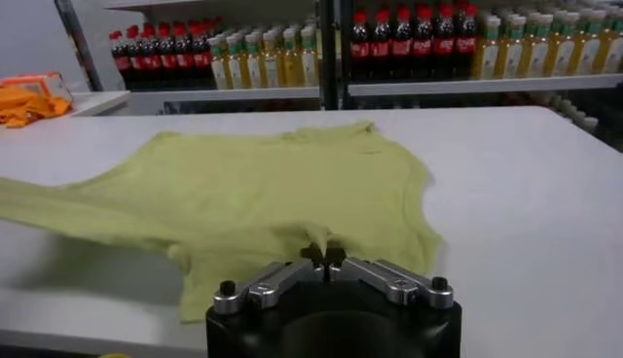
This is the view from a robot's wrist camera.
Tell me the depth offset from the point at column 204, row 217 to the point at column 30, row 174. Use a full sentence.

The range offset of the point at column 30, row 174 beyond the point at column 204, row 217 is 16.6 centimeters.

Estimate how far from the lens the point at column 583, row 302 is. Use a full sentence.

The range from the camera to the point at column 583, row 302 is 27.4 centimeters.

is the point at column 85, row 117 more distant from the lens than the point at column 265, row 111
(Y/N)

N

